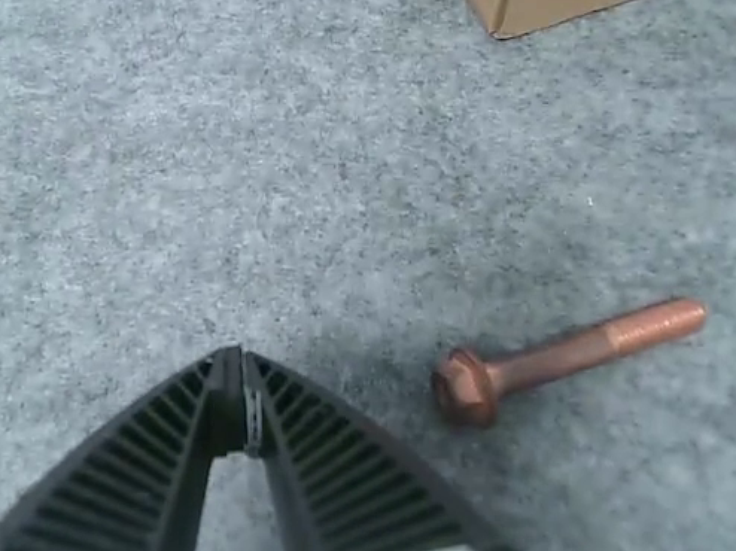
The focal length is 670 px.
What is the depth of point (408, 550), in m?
0.081
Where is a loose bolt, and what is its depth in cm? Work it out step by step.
Position in the image: (562, 359)
Endpoints: (435, 396), (657, 345)
Apparent size = √((657 − 435)² + (396 − 345)²) = 228 px
Actual size ≈ 6.1 cm
Distance = focal length × actual size ÷ apparent size = 670 × 6.1 ÷ 228 = 17.9 cm
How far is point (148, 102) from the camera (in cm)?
23.0
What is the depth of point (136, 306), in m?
0.194
